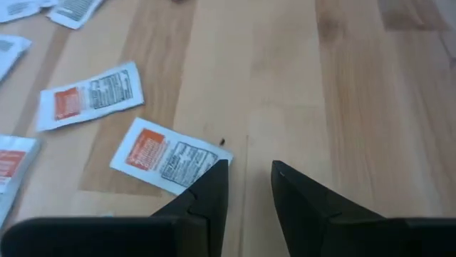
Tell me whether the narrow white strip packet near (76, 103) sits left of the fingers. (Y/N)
Y
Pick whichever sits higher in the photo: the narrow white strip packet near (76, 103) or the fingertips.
In the photo, the narrow white strip packet near (76, 103) appears higher than the fingertips.
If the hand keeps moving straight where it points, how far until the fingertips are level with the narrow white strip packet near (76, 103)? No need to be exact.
Moving straight along its axis, the tool tip reaches the level of the narrow white strip packet near (76, 103) after 4 cm.
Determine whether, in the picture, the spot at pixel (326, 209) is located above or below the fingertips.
In the picture, the spot at pixel (326, 209) is below the fingertips.
